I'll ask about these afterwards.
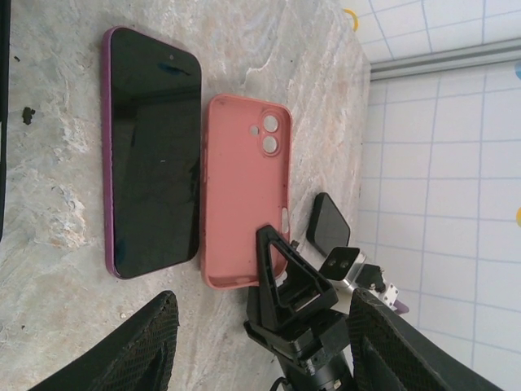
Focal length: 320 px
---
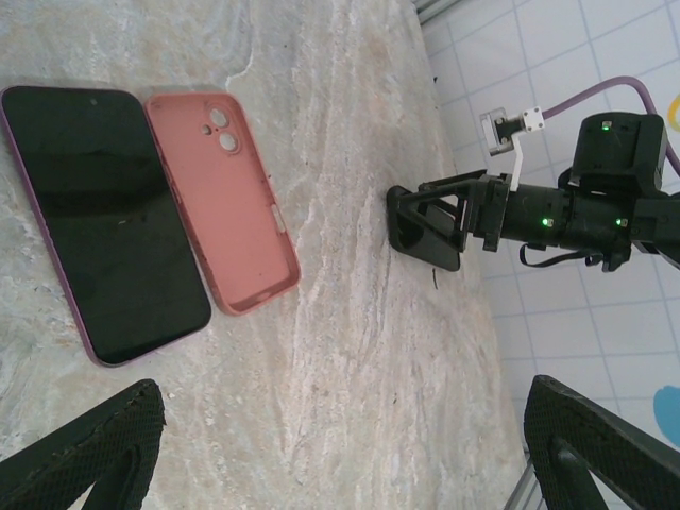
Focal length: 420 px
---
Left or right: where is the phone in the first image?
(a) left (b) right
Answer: (a) left
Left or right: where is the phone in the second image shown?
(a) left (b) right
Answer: (a) left
